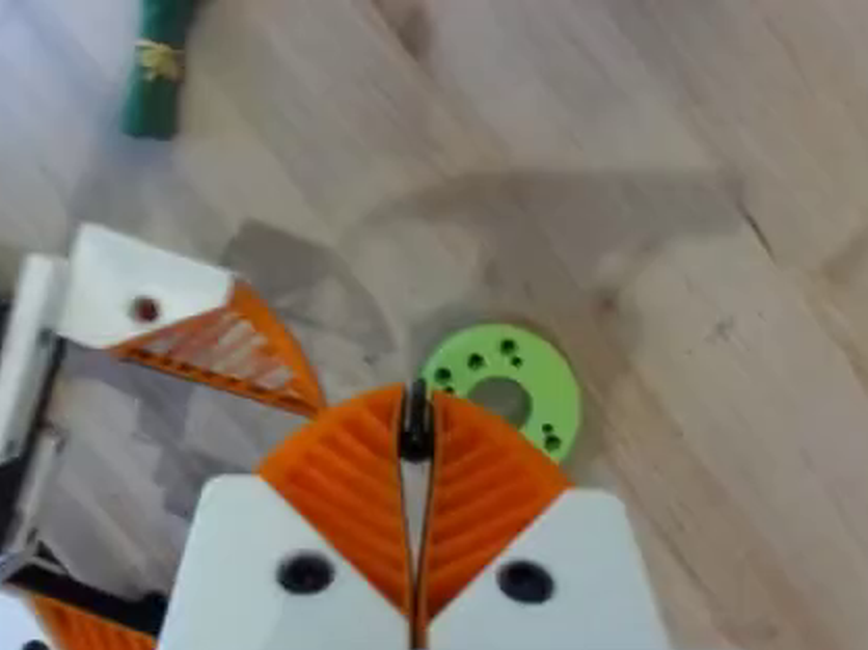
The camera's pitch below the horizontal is 78 deg.
